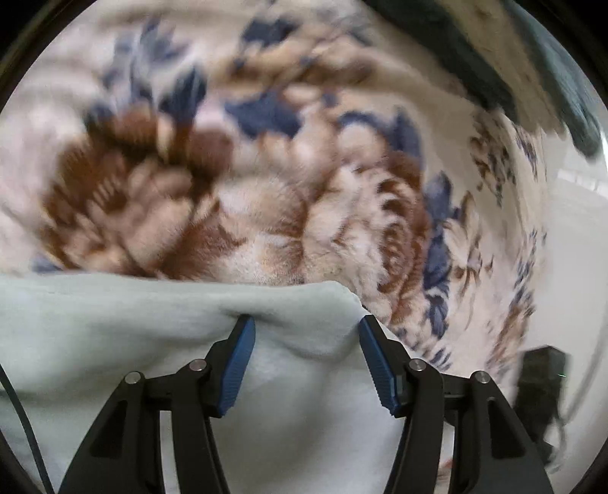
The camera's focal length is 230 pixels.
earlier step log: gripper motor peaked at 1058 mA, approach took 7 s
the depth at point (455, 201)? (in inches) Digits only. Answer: 8.5
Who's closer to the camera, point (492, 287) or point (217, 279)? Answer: point (217, 279)
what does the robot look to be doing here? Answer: It looks to be handling or grasping a piece of soft cloth.
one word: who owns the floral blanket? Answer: Unknown
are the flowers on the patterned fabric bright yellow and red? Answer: No, they're mostly brown, cream and navy blue.
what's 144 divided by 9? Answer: 16
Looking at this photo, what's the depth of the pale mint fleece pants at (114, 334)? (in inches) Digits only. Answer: 3.5
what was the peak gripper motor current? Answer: 1058 mA
